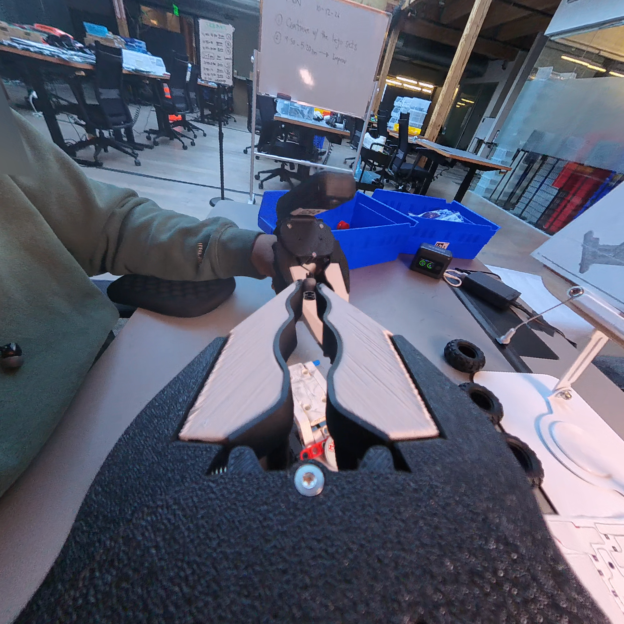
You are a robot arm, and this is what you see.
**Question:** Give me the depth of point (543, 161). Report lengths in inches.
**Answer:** Roughly 169.0 in from the viewpoint.

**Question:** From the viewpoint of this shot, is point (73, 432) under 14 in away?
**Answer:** yes

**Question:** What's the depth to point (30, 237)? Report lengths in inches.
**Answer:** About 10.5 in from the camera.

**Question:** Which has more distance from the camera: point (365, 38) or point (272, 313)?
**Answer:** Point (365, 38), by depth.

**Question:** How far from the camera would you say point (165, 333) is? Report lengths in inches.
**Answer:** Roughly 13.6 in.

